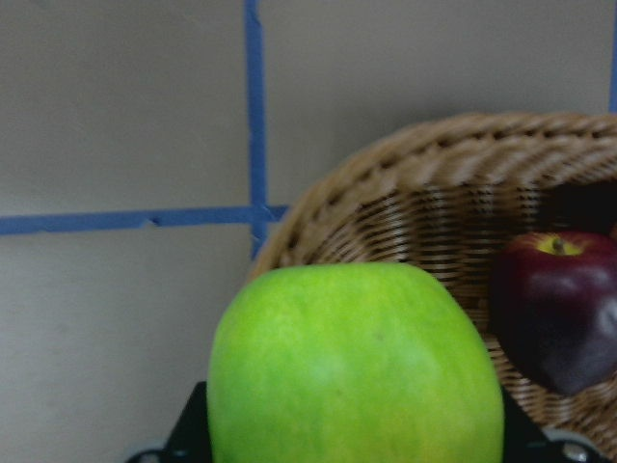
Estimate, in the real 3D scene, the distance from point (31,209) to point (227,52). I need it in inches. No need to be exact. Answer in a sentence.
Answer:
The estimated distance from point (227,52) to point (31,209) is 5 in.
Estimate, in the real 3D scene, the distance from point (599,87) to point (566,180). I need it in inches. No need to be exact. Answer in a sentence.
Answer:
The estimated distance from point (566,180) to point (599,87) is 3 in.
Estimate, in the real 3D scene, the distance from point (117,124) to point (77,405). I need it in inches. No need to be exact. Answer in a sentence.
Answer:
The estimated distance from point (77,405) to point (117,124) is 6 in.
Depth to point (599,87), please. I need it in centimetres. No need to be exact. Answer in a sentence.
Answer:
In camera coordinates, point (599,87) has a depth of 29 cm.
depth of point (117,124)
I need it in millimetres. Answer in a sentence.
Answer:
From the viewpoint of this photo, point (117,124) is 239 mm away.
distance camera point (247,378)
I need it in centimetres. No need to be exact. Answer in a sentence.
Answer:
The range from the camera to point (247,378) is 14 cm.
